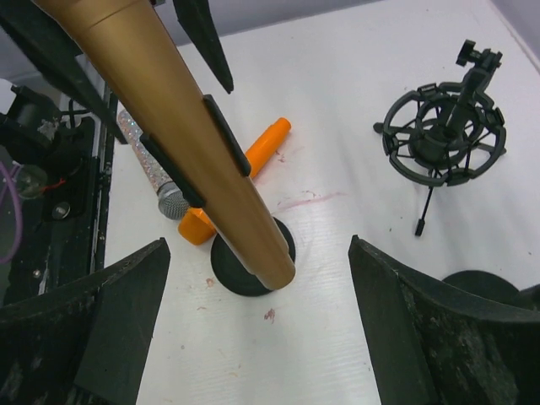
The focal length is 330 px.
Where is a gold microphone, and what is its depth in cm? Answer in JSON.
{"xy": [122, 35], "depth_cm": 13.2}
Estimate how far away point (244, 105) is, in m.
0.57
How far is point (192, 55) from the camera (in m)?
0.65
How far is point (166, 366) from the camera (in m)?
0.41
